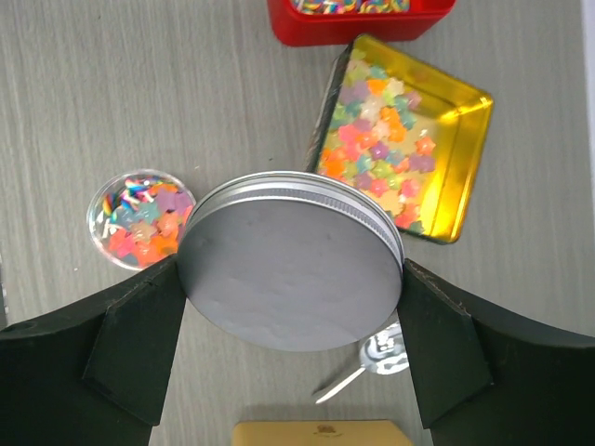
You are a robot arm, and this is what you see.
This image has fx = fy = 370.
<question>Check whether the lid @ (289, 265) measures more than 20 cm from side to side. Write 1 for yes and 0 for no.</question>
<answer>0</answer>
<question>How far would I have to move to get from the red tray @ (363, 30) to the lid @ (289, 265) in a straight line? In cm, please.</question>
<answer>33.0 cm</answer>
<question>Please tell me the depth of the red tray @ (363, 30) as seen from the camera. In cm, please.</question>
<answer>36.8 cm</answer>
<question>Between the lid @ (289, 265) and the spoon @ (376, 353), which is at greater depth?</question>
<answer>The spoon</answer>
